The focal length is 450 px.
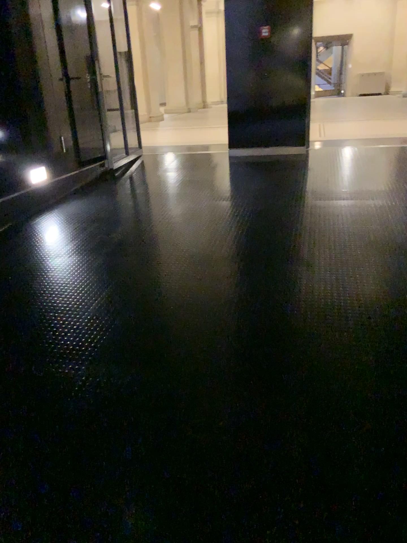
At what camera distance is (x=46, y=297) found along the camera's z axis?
8.94 feet

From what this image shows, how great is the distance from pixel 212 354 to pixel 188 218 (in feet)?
6.45

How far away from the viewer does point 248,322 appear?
233 cm

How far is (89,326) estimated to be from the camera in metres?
2.41

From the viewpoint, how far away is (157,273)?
9.64 ft

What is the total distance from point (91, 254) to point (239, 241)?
3.60 ft

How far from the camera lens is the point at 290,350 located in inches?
82.4

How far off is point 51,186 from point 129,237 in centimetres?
147

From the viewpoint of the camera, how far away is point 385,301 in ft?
8.03

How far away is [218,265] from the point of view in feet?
9.78

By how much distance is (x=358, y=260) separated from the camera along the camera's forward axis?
115 inches

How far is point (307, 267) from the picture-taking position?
9.40ft

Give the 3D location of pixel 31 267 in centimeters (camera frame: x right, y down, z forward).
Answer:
(-118, 1, 312)

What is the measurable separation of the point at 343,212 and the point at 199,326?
201 cm

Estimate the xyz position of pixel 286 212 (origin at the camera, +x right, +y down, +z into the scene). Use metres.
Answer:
(0.71, -0.45, 3.84)

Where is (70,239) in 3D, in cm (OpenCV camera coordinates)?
(-106, -21, 361)
